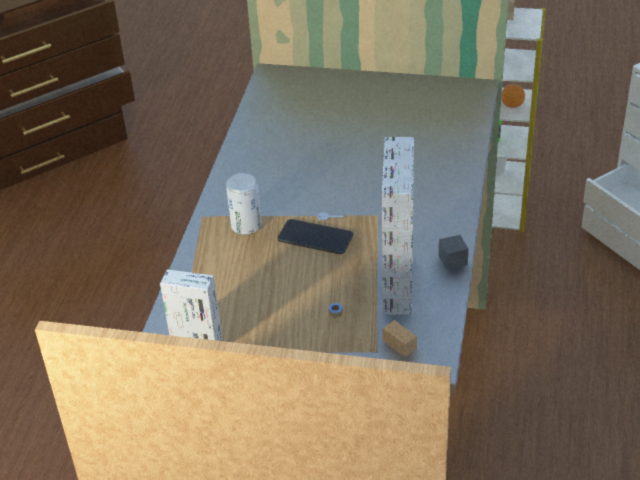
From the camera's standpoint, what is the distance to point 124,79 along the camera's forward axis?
3.79 m

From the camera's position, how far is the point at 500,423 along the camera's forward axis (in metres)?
3.08

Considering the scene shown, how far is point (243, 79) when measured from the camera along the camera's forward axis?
4403 millimetres

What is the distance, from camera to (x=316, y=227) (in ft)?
8.12

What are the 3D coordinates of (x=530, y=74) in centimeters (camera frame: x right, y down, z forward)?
(60.7, -47.8, 333.5)

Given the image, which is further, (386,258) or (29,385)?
(29,385)

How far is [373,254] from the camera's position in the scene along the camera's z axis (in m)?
2.41

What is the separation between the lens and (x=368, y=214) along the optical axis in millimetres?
2514

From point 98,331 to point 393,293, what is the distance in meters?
0.67

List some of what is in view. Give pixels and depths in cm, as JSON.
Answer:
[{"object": "phone", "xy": [315, 236], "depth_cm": 245.2}]

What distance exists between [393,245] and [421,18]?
864mm

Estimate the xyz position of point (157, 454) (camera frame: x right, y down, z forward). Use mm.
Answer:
(-273, 360, 1940)

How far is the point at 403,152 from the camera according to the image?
216.8 centimetres

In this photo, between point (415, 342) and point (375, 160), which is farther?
point (375, 160)

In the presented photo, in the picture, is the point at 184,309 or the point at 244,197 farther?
the point at 244,197

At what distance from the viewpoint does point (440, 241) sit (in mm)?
2367

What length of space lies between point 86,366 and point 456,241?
866mm

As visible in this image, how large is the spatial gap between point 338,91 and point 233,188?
1.930 ft
